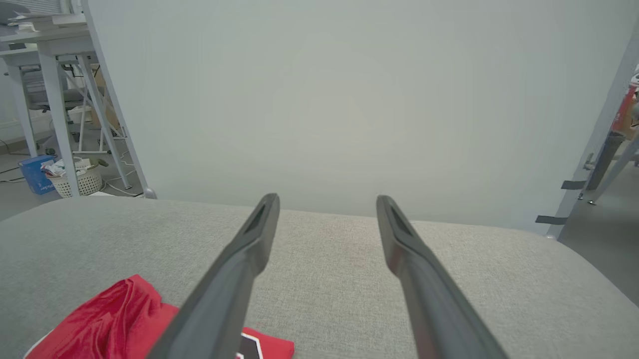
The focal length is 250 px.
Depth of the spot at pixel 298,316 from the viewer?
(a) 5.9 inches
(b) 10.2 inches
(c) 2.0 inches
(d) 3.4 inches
b
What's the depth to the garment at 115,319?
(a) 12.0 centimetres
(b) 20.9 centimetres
b
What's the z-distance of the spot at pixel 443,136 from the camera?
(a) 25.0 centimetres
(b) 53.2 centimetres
b
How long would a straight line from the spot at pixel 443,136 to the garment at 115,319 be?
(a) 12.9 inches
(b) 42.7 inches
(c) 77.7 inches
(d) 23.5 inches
d
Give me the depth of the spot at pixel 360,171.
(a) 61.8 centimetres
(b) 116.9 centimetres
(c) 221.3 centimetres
a
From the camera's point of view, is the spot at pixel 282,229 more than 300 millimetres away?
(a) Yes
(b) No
a
